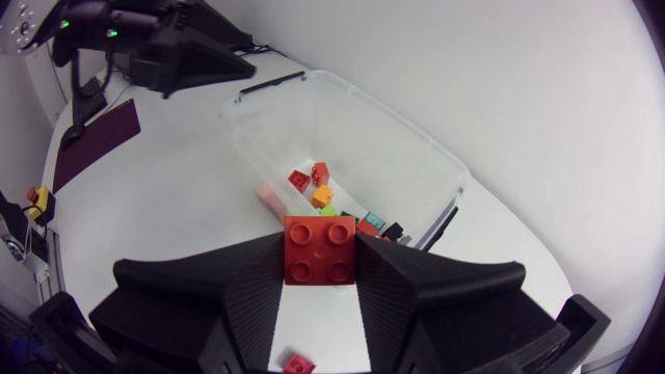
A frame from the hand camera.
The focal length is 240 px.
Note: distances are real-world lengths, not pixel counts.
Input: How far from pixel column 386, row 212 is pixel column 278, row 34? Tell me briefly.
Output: roughly 77.2 cm
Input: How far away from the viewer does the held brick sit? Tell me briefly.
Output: Close to 10.1 cm.
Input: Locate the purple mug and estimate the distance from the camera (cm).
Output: I can't spot any purple mug.
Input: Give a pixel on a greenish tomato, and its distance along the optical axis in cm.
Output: No greenish tomato in view, so I can't say.
